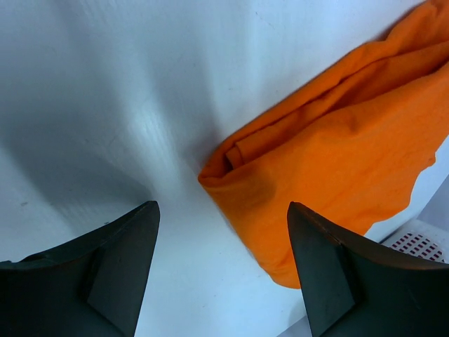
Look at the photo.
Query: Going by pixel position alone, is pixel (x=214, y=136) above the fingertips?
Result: Yes.
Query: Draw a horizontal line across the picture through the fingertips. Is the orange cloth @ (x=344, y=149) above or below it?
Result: Above.
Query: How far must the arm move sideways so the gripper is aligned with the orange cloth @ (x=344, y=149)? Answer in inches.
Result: Right: 3 in.
